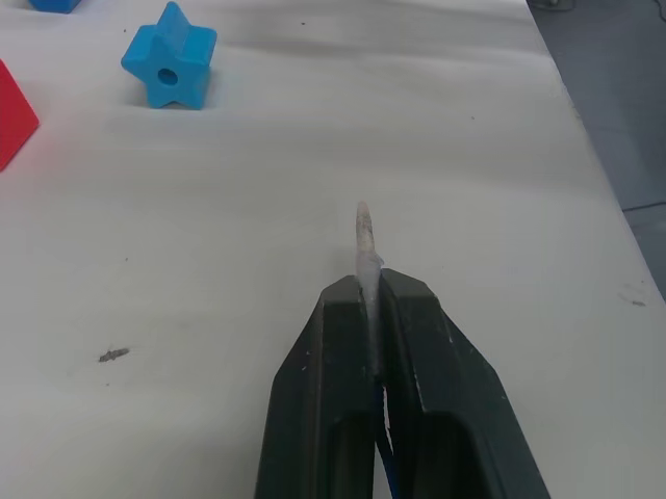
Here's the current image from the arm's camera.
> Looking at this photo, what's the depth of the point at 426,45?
222 millimetres
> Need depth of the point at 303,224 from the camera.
138 millimetres
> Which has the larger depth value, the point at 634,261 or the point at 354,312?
The point at 634,261
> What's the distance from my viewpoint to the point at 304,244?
132 millimetres
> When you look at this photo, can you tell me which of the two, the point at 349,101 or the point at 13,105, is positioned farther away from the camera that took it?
The point at 349,101
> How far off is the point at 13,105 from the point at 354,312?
154 millimetres
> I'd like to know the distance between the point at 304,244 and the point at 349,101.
84 millimetres
